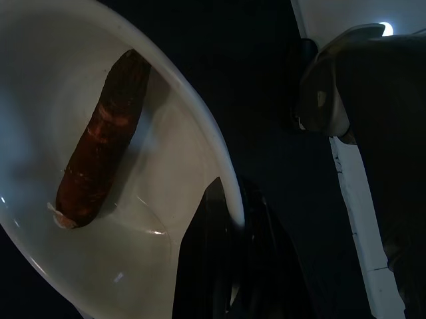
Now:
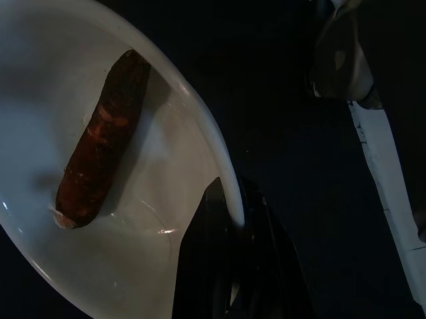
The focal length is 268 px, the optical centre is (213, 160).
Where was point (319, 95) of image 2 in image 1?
[303, 128]
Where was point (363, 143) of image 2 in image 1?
[339, 172]
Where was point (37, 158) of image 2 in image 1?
hidden
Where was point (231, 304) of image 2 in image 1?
on the gripper
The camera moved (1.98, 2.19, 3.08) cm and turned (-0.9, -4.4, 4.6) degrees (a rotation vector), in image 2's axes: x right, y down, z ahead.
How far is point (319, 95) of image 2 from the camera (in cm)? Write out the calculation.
Match in image 1: (303, 128)
Lens distortion: small
Without the rotation = (303, 128) rotated by (0.9, 4.4, -4.6) degrees = (324, 115)
Shift in y = 115 - 95 = 20 px
Pixels from centre = 115 - 160 = -45 px
Depth = (focal length × move down - pixels from centre × move ahead) / shift = (268 × 2.19 - (-45) × 3.08) / 20 = (586.92 - (-138.6)) / 20 = 725.52 / 20 = 36.3 cm
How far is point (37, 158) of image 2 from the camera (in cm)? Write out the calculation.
Match in image 1: hidden, so can't triangulate
Depth ≈ 14.7 cm
